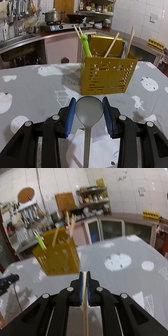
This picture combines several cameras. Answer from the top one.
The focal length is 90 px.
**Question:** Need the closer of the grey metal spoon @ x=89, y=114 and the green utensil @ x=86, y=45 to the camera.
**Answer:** Looks like the grey metal spoon.

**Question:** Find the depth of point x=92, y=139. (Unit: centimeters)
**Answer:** About 19 cm from the camera.

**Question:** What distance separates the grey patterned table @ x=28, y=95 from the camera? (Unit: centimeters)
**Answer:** 26 cm.

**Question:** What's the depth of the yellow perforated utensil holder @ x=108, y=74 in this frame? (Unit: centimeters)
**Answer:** Its depth is about 25 cm.

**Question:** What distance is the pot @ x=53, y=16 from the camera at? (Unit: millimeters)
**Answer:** Roughly 904 mm from the viewpoint.

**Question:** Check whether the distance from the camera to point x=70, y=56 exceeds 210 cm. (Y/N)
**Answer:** N

